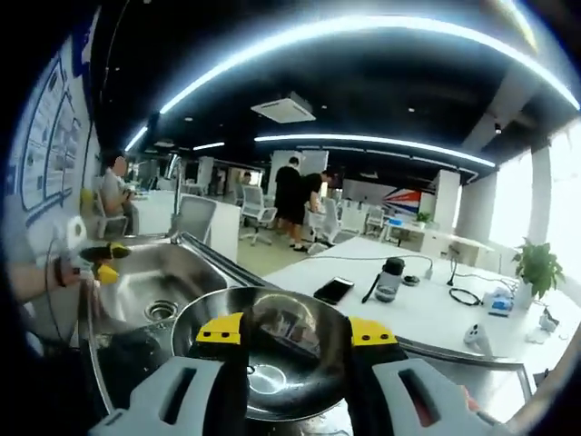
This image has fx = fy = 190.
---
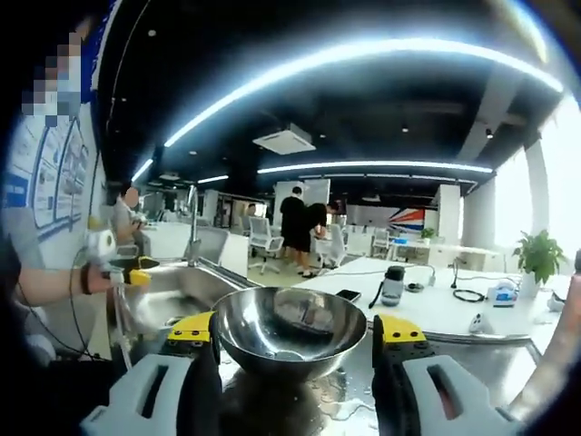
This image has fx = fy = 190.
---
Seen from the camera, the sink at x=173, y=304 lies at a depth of 0.55 metres.
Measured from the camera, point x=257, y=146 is 3.82 metres away.
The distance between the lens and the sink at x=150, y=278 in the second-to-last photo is 0.52 metres.
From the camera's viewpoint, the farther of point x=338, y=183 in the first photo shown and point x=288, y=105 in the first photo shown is point x=338, y=183 in the first photo shown.
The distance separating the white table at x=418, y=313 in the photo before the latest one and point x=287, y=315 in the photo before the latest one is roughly 0.44 metres.
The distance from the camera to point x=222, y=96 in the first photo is 2.72 metres.
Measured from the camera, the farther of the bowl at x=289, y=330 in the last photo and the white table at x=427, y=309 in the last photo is the white table.
